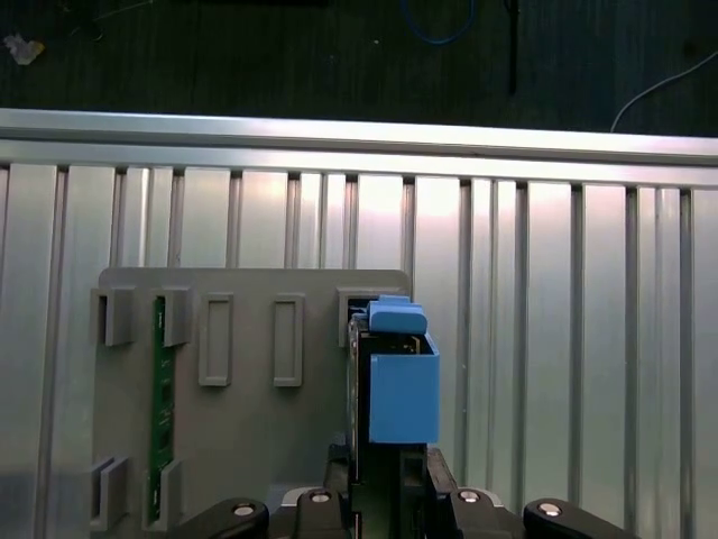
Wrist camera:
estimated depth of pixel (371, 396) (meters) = 0.13
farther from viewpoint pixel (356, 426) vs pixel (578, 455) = pixel (578, 455)
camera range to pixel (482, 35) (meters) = 1.17
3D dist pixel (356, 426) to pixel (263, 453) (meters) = 0.18
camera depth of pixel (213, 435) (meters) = 0.29
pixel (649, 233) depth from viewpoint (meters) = 0.31
